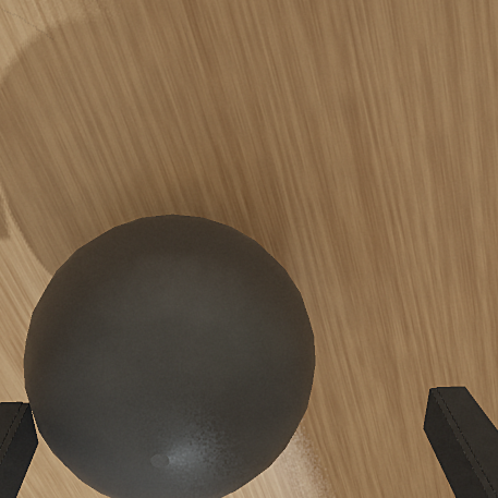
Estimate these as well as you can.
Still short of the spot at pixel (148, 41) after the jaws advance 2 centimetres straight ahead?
yes

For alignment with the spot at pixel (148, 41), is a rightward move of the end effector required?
no

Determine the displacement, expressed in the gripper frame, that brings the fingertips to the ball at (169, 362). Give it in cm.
left by 1.0, up by 2.5, back by 1.6

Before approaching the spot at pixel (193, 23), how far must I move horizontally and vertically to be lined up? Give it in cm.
left by 0.6, up by 7.0

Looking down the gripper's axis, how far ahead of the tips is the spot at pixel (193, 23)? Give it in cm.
3.6

